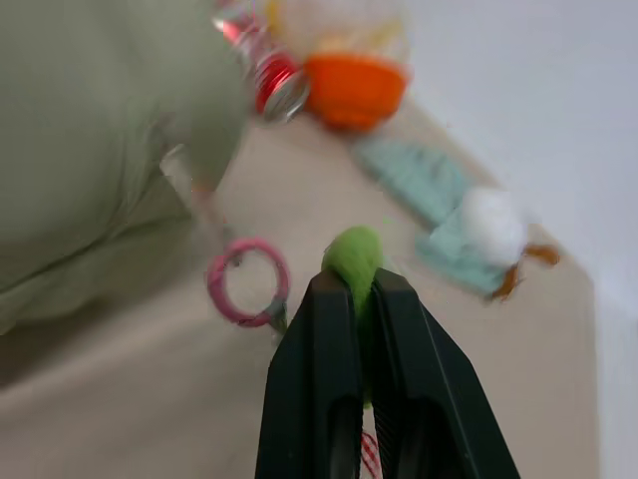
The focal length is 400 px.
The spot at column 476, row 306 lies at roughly 35.1 centimetres from the camera.
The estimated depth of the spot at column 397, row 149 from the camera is 44.1 centimetres.
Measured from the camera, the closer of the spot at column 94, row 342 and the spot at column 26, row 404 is the spot at column 26, row 404.
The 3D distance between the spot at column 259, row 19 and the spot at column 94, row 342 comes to 28.6 centimetres.
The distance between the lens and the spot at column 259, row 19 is 33.1 centimetres.
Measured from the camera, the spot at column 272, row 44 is 33.5 centimetres away.
